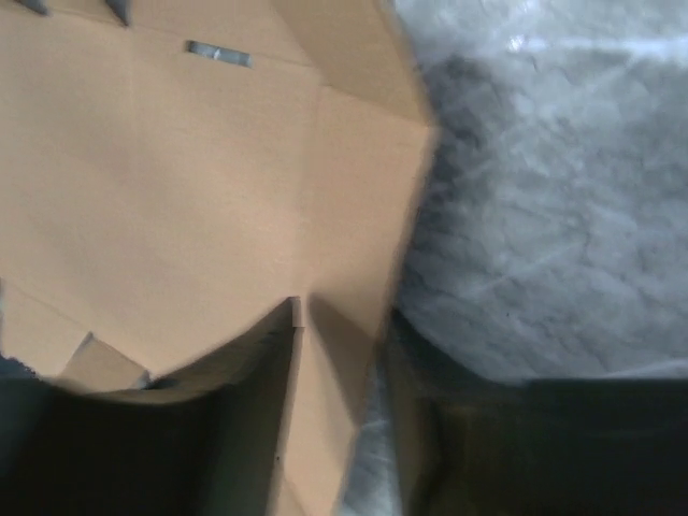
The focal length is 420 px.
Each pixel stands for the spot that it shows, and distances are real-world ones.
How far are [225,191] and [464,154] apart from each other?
0.314 feet

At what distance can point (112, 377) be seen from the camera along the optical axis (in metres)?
0.26

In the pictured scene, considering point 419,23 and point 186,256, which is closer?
point 419,23

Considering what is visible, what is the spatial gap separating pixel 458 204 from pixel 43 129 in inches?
8.18

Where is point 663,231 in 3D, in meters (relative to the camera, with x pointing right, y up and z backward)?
(0.080, 0.006, -0.108)

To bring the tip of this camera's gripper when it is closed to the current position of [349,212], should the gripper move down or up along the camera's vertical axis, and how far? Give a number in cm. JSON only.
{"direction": "up", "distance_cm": 3.3}

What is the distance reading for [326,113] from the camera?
137 mm

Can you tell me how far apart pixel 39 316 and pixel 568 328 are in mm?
322

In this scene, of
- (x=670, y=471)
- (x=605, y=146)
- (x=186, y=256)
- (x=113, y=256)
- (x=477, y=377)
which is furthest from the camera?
(x=113, y=256)

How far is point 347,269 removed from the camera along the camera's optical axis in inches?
5.73

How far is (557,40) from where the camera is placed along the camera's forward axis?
0.339 feet

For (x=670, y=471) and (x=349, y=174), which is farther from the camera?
(x=349, y=174)

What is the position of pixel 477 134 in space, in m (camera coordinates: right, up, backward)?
(0.036, 0.034, -0.120)

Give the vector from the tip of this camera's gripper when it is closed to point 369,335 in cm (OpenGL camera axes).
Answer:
(1.1, -0.8, 1.0)

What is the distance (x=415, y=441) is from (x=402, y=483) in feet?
0.09

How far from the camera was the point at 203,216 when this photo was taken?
18.0 cm

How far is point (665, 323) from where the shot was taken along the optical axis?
0.378ft

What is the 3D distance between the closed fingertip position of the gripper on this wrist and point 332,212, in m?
0.03

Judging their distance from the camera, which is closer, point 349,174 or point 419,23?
point 419,23

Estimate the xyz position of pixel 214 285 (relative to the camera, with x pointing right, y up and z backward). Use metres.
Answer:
(-0.063, -0.014, -0.193)

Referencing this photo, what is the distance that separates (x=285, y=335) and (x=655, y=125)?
0.11 meters

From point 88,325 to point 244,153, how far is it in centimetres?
18.0

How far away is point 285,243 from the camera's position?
0.17 metres

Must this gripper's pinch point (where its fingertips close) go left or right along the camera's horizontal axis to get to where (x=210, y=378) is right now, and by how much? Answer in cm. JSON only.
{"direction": "left", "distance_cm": 2.1}

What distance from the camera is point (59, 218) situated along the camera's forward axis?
0.23 meters

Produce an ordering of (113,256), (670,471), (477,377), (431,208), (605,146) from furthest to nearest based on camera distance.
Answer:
(113,256)
(431,208)
(605,146)
(477,377)
(670,471)

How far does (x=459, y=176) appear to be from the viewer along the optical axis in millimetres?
126
